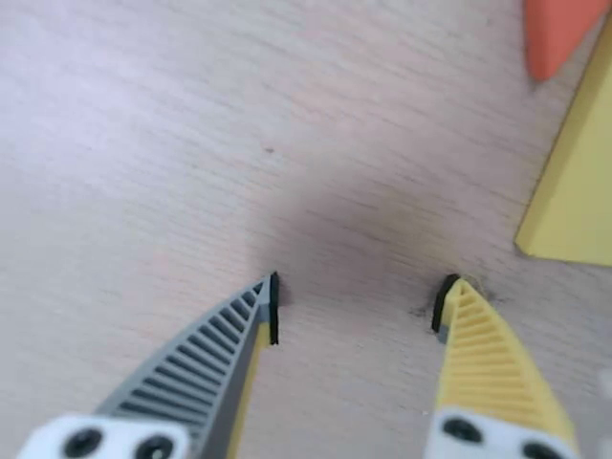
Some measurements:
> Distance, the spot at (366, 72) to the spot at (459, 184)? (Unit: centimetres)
3.4 centimetres.
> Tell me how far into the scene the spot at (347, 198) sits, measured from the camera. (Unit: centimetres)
10.0 centimetres.
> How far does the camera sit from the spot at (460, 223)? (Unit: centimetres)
10.4 centimetres.
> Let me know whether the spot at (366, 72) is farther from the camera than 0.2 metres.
Nope.
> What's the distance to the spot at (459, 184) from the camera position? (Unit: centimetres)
9.9 centimetres.
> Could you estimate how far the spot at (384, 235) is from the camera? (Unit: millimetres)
105 millimetres.
